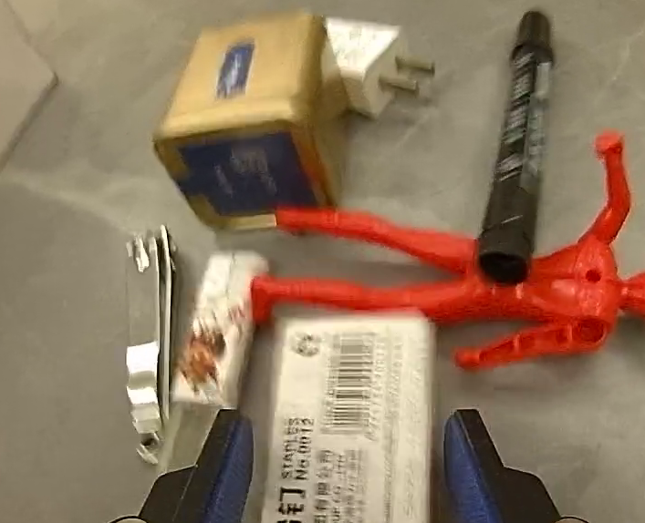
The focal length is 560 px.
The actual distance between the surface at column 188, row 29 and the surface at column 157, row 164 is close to 10.7 centimetres.
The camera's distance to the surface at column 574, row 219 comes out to 16.1 centimetres.
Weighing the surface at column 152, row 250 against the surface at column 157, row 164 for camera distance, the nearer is the surface at column 152, row 250.
